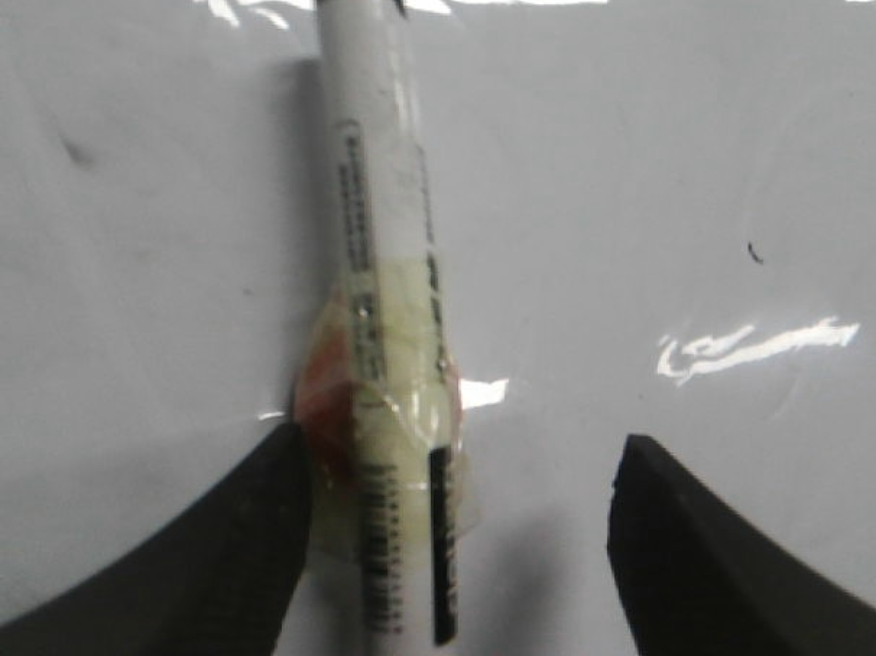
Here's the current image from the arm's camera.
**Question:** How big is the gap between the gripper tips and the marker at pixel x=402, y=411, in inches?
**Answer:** about 0.7in

